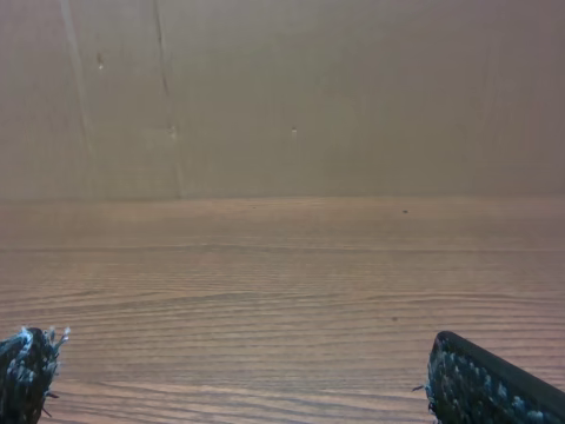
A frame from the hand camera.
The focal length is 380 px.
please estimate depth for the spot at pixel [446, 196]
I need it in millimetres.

Roughly 634 mm

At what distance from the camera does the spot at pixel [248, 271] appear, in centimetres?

Roughly 44.8 cm

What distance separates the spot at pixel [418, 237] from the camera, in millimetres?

Roughly 514 mm

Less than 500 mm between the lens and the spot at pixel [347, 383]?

Yes

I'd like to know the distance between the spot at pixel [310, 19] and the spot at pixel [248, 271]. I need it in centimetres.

Roughly 35.7 cm

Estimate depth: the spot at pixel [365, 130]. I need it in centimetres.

Roughly 59.8 cm

